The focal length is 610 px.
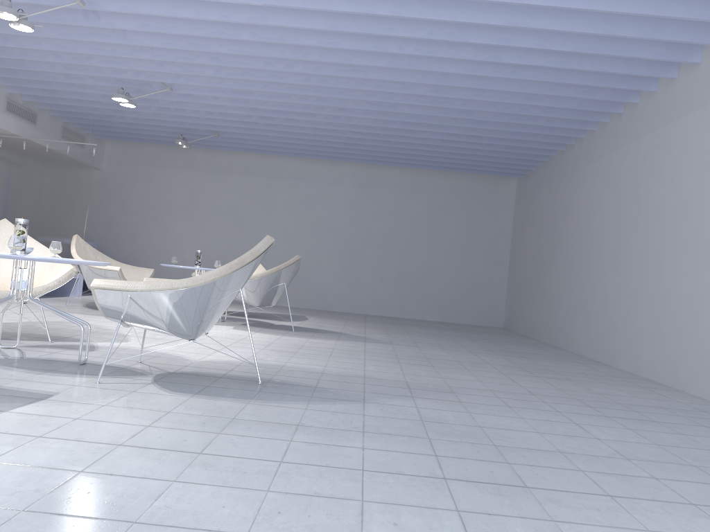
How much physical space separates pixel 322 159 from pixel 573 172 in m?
4.42

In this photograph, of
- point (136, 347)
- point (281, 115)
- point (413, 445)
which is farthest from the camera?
point (281, 115)

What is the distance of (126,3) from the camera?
473cm

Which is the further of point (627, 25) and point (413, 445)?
point (627, 25)

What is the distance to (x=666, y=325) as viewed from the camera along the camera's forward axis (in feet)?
15.7

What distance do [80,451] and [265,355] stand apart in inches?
95.1

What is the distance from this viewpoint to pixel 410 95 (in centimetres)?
643

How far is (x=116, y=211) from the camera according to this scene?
411 inches

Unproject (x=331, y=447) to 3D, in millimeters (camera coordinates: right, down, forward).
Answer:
(-79, 617, 2085)

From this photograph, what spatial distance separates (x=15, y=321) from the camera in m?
4.69

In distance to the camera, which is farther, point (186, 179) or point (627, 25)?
point (186, 179)

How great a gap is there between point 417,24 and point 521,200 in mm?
5707

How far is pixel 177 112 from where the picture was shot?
7.89 metres

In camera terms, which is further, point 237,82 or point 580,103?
point 237,82

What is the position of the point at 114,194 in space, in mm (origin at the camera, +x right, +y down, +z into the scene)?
(-4085, -1208, 10454)

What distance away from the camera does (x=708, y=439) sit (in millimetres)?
2824

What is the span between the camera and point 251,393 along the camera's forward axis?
2853 mm

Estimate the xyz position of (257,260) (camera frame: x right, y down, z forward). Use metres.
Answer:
(-0.48, -0.03, 3.02)

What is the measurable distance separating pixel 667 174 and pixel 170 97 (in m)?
5.32

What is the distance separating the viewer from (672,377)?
4.61 meters

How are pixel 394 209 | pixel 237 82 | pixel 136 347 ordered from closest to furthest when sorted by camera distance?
pixel 136 347 → pixel 237 82 → pixel 394 209

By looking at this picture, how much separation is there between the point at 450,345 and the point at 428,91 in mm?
2549

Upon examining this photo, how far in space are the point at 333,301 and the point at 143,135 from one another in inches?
159
